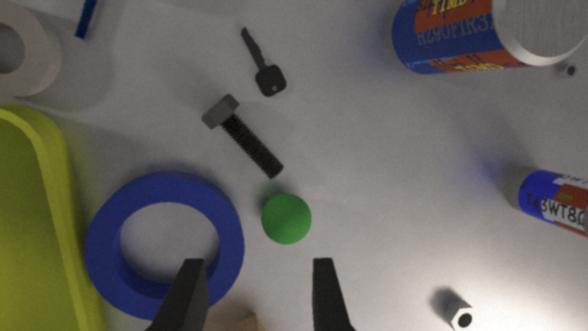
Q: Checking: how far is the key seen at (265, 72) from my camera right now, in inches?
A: The depth is 11.3 in.
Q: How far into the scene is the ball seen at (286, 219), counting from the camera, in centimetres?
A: Looks like 27.5 cm.
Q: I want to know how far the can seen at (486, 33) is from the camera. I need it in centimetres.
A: I'd estimate 20.2 cm.
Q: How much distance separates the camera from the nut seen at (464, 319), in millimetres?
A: Depth: 371 mm.
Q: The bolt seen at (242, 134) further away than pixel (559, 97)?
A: no
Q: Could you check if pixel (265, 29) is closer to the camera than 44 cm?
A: yes
